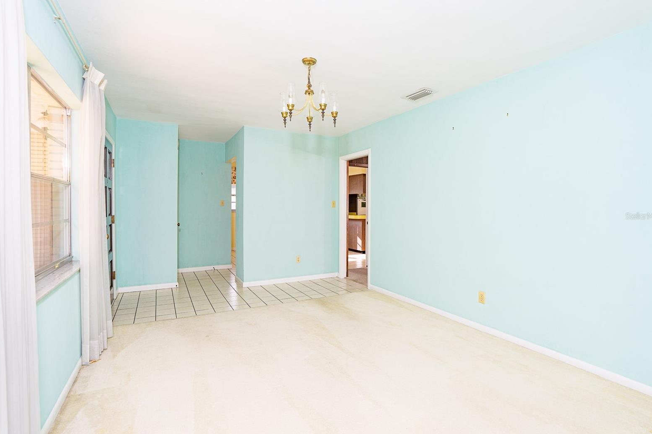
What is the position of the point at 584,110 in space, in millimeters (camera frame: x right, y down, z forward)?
(2044, -840, 2614)

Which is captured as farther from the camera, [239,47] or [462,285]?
[462,285]

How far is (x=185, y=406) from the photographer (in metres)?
2.13

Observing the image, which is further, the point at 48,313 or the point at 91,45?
the point at 91,45

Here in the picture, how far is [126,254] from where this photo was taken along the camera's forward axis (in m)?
4.91

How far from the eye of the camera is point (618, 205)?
2431 mm

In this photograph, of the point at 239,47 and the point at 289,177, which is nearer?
the point at 239,47

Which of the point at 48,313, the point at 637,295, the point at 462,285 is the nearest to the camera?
the point at 48,313

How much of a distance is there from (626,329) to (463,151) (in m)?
2.06

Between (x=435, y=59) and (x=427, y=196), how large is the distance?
1.69 metres

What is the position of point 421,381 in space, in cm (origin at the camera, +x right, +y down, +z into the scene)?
(70, 120, 242)

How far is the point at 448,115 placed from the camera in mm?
3775

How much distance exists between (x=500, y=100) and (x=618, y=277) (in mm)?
1825

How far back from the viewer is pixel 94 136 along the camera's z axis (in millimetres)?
2655

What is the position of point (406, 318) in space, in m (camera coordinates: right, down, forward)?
(0.91, 1.15, 3.76)

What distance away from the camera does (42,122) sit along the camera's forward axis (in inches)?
87.4

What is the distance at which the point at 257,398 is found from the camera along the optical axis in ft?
7.27

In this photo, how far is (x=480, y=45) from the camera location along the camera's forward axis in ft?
8.49

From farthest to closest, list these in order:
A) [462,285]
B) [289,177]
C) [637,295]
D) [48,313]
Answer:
[289,177]
[462,285]
[637,295]
[48,313]

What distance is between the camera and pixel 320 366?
265cm

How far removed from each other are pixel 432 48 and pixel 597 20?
1068mm

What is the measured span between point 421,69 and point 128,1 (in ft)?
7.57

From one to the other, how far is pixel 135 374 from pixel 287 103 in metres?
2.42
